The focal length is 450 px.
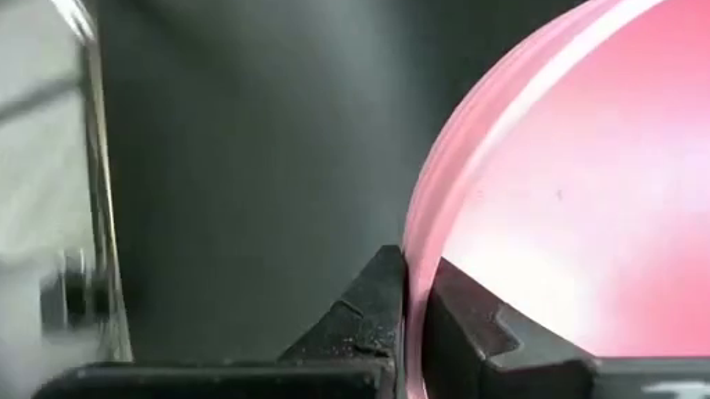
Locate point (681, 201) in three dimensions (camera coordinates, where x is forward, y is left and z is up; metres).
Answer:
(0.137, -0.102, -0.001)

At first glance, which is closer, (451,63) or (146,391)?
(146,391)

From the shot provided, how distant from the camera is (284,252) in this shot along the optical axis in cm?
37.1

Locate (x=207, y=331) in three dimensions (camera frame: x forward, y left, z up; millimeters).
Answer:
(381, 122, -110)

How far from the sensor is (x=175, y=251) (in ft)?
1.35

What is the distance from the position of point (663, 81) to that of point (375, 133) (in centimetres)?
25.8

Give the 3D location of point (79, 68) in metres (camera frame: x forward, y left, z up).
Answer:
(0.517, 0.309, 0.147)

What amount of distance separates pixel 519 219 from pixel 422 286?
0.181ft

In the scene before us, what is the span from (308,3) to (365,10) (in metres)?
0.06

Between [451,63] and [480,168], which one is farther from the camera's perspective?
[451,63]

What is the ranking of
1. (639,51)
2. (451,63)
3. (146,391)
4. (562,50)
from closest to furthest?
(146,391) < (562,50) < (639,51) < (451,63)

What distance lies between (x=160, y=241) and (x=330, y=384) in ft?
1.39

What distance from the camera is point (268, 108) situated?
410 mm

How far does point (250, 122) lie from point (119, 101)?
169mm

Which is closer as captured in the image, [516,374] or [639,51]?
[516,374]

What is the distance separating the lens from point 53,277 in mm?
384

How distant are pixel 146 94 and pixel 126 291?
19.7 centimetres

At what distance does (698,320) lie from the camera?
14.2cm

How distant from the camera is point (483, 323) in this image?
68 mm

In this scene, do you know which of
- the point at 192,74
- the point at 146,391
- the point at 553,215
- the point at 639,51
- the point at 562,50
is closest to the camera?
the point at 146,391

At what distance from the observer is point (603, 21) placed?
0.239 ft

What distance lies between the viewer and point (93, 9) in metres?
0.53

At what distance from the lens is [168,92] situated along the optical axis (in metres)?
0.46
